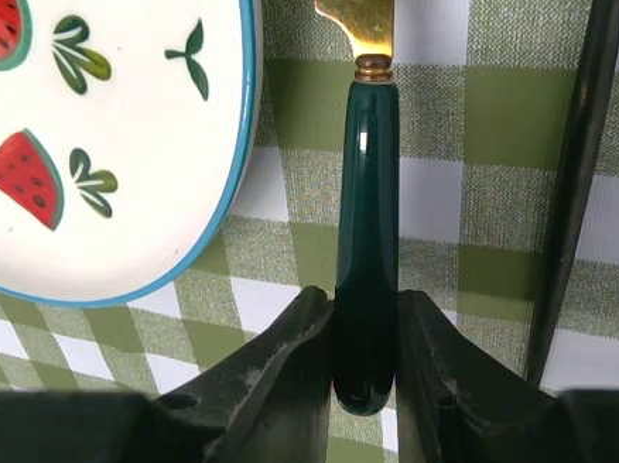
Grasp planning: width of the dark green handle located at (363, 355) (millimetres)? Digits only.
12

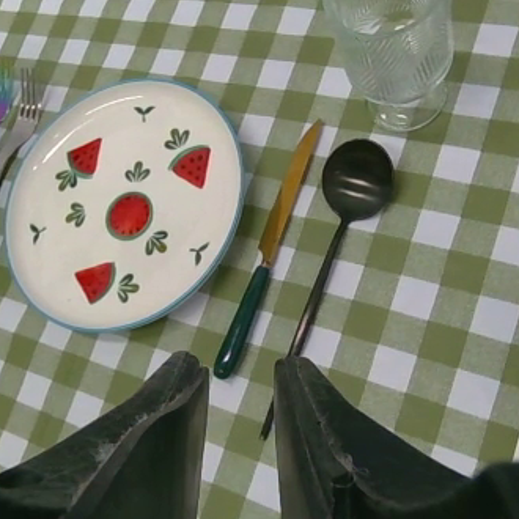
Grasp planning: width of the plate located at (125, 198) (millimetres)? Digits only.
204

